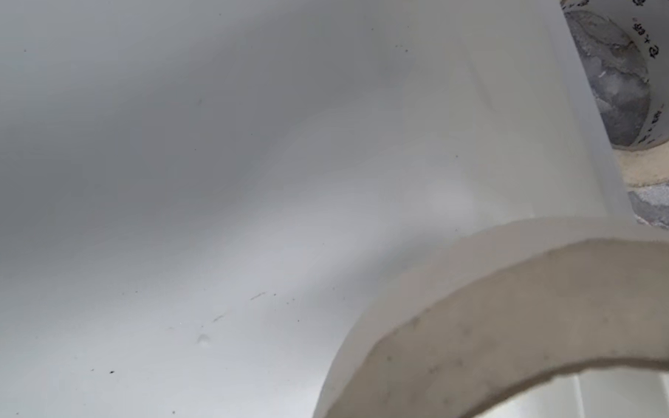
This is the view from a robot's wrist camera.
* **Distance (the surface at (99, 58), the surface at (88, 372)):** 0.140 m
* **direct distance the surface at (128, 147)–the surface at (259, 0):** 0.093 m
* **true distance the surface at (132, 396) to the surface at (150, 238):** 0.071 m
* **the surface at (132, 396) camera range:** 0.229 m
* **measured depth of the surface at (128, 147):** 0.245 m
